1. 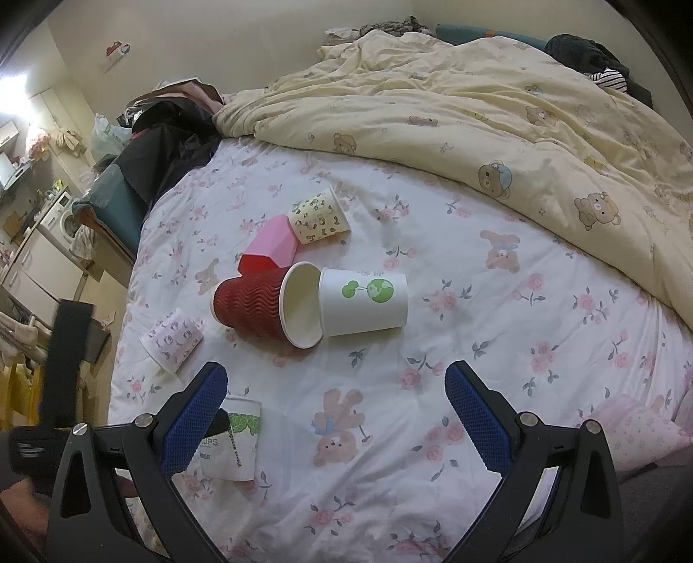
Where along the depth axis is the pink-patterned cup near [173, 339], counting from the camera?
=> 279 millimetres
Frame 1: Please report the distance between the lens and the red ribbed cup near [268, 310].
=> 239 millimetres
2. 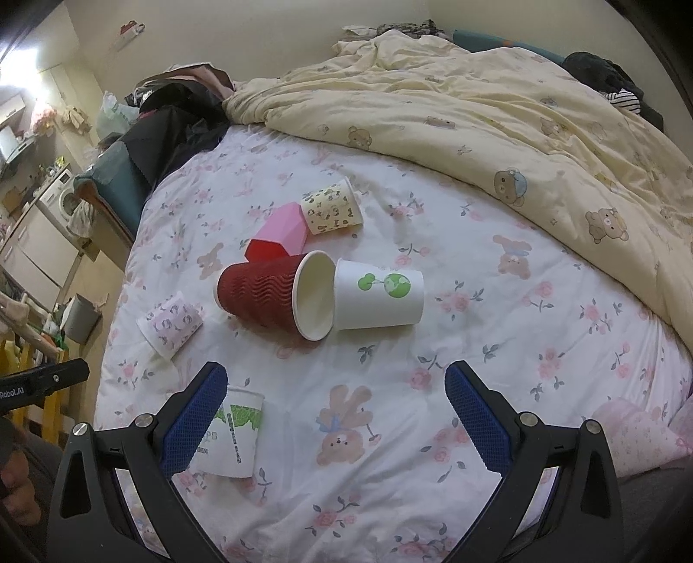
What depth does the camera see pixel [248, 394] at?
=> 211 millimetres
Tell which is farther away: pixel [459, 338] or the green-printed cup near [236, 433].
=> Pixel [459, 338]
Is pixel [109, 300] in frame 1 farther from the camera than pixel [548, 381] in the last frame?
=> Yes
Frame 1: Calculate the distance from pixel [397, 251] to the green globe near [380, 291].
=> 104 millimetres
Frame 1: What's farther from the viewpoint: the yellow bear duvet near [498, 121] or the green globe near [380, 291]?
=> The yellow bear duvet
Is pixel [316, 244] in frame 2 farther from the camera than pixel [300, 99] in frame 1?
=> No
